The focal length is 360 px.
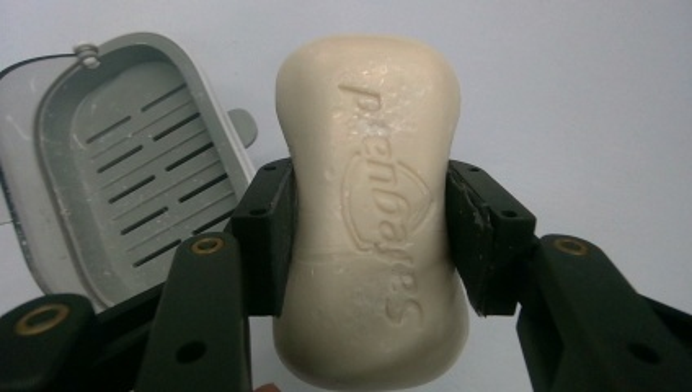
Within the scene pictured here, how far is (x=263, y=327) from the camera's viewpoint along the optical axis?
18.0cm

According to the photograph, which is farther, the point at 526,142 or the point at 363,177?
the point at 526,142

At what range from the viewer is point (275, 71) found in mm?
216

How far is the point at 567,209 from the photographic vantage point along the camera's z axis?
0.714ft

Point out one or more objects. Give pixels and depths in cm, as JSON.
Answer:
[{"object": "grey slotted soap dish", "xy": [123, 172], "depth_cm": 16.2}]

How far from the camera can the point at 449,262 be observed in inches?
3.88

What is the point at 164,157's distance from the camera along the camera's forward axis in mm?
161

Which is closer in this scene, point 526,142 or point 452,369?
point 452,369

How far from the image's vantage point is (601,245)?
21.4 centimetres

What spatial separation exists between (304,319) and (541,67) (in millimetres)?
239

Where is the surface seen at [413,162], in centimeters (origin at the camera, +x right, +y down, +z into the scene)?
(1.8, -0.9, 9.5)

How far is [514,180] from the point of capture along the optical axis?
218 millimetres

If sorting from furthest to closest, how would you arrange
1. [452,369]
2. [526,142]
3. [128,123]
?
[526,142] > [452,369] > [128,123]

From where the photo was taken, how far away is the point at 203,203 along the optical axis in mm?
157

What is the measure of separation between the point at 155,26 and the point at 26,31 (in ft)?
0.222

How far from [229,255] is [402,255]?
0.044m

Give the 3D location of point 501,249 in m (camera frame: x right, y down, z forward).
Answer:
(0.034, 0.012, 0.077)
